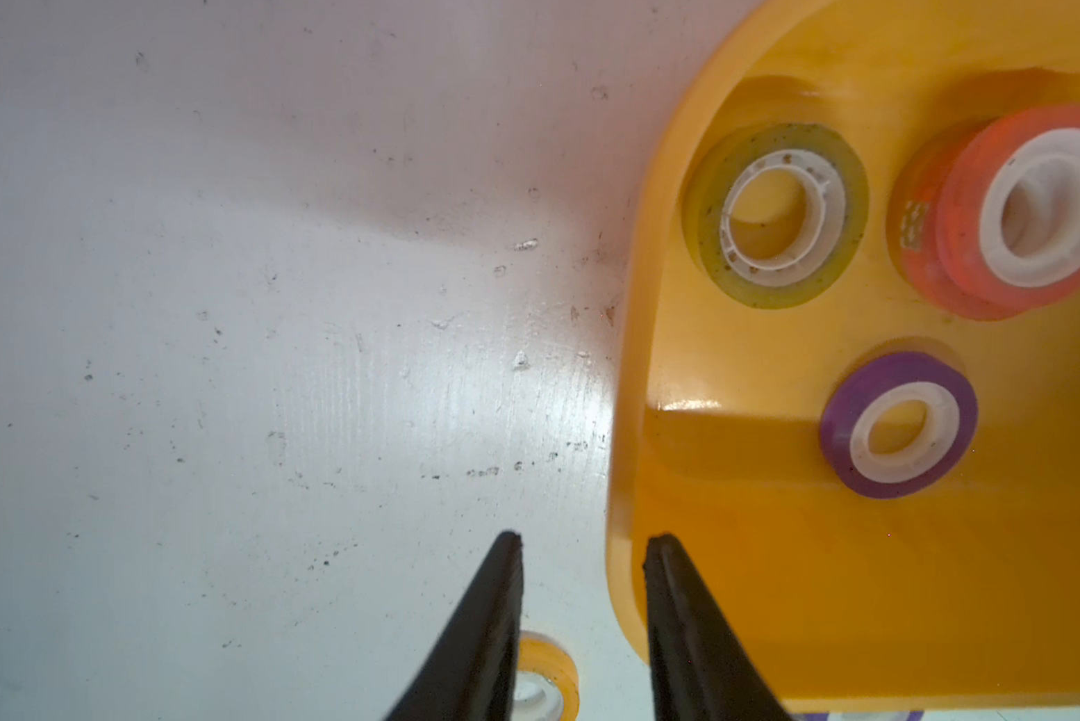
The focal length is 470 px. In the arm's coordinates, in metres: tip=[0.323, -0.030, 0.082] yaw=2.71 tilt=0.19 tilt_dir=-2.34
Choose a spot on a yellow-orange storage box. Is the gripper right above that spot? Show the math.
Yellow-orange storage box: at (623, 464)
Spot straight below the gripper: (567, 391)
Gap right in the picture: about 0.010 m
Gap up in the picture: about 0.018 m (measured in the arm's xy plane; from this camera angle, the point appears below the landing spot)
Picture right, in the arm's axes = (cos(yaw), sin(yaw)) = (cos(2.71), sin(2.71)) = (-0.908, 0.418)
Picture up, in the arm's axes = (-sin(yaw), cos(yaw)) = (-0.418, -0.908)
Move = gap right * picture right + gap up * picture up = 0.010 * (-0.908, 0.418) + 0.018 * (-0.418, -0.908) = (-0.017, -0.012) m
Goal = tip + move = (0.323, -0.030) + (-0.017, -0.012) = (0.306, -0.042) m
Distance to move = sqrt((-0.017)^2 + (-0.012)^2) = 0.021 m
Lined up (within 0.02 m)? 0.021 >= 0.02, so no
